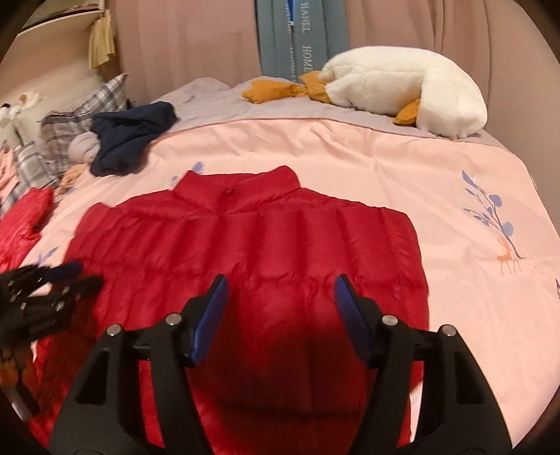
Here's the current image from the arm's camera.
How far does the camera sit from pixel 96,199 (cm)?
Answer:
approximately 38.0 centimetres
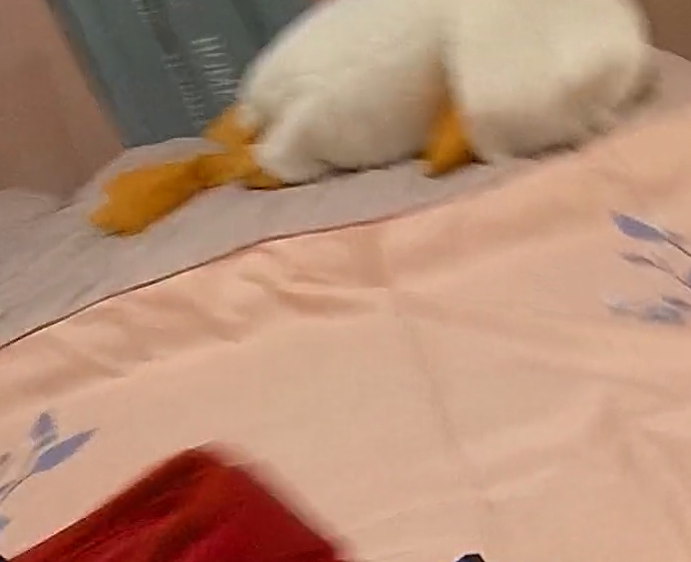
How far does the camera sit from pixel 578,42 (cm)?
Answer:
approximately 54.4 centimetres
